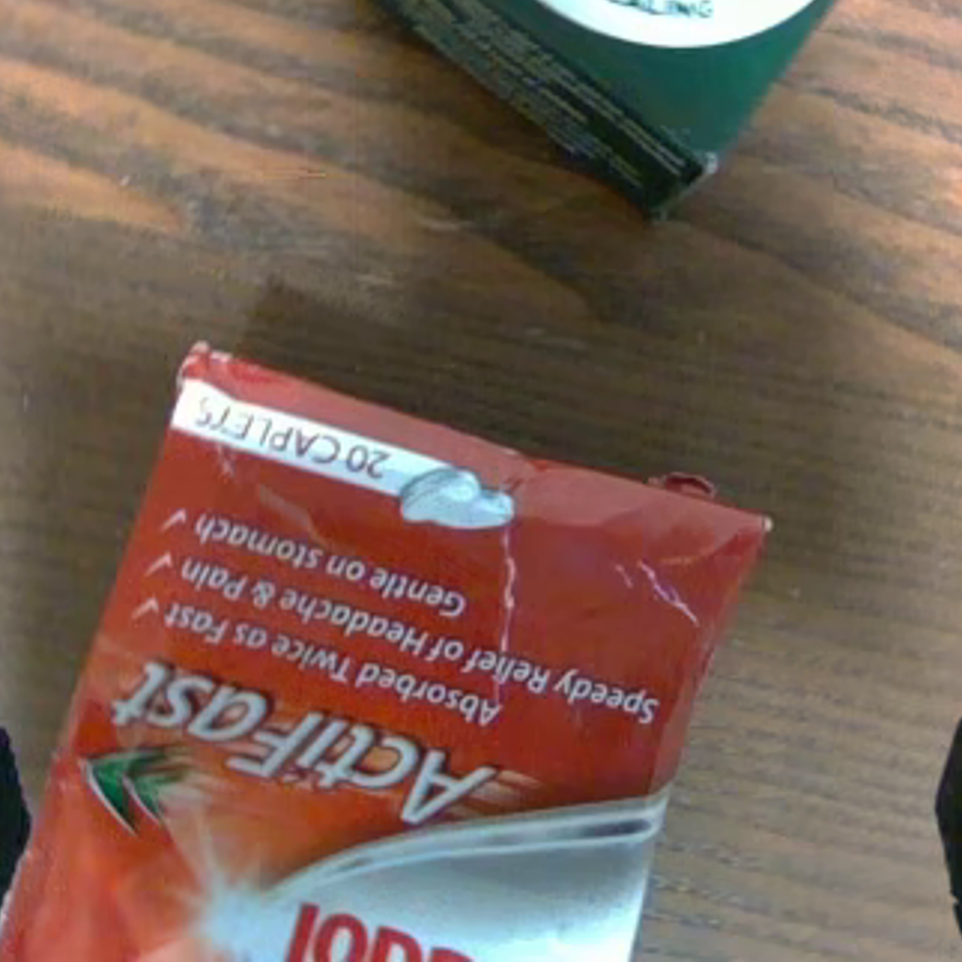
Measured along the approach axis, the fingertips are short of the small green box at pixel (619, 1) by 0.064 m.
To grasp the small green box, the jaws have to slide right.
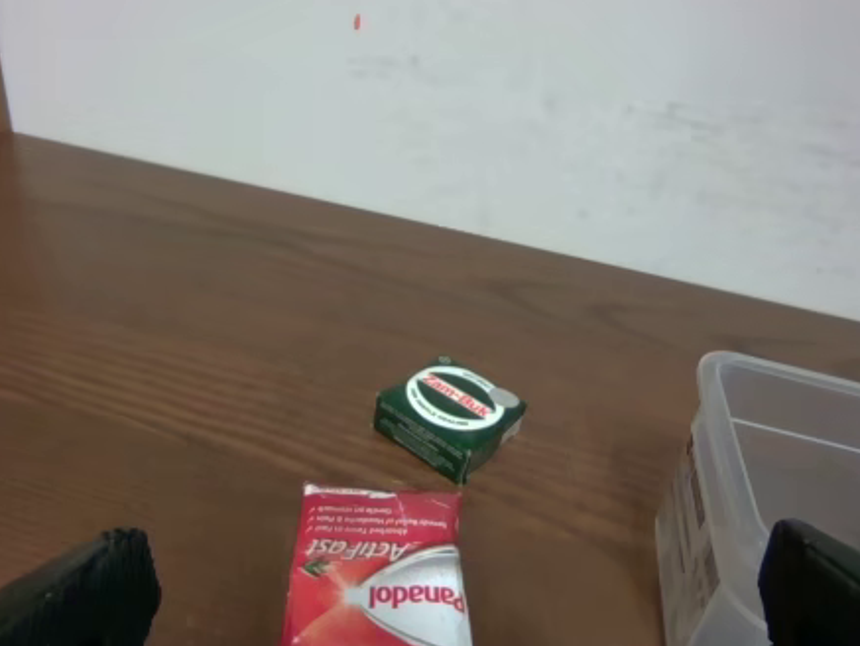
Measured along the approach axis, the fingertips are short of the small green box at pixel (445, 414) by 0.218 m.
